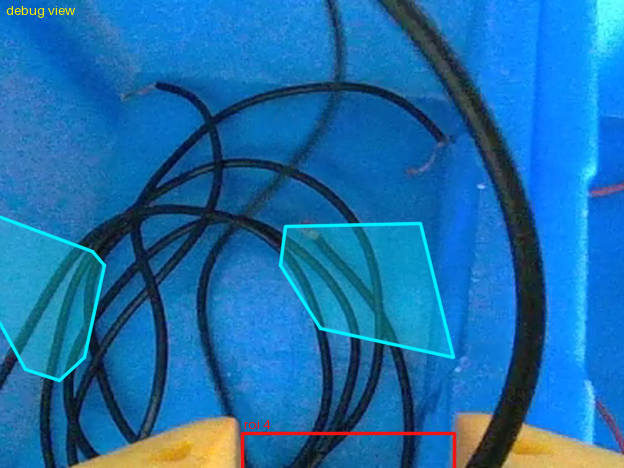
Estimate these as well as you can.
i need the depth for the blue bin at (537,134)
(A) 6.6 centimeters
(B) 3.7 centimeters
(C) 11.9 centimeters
(C)
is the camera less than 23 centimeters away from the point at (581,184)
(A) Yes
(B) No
(A)
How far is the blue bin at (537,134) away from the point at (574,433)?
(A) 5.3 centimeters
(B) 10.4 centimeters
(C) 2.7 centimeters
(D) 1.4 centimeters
(A)
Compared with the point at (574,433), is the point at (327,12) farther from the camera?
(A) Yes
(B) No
(A)
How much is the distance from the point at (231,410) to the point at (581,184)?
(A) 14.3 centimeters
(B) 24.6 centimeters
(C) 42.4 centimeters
(A)
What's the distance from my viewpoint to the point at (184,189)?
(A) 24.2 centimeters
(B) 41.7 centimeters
(A)
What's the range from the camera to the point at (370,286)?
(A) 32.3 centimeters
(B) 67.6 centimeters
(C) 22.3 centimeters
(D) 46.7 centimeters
(C)
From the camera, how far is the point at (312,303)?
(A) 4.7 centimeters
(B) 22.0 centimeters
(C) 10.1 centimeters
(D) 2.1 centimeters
(B)
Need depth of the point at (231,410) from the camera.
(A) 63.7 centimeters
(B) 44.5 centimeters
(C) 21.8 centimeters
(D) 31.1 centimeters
(C)
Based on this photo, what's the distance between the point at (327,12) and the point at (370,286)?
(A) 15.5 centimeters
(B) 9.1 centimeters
(B)
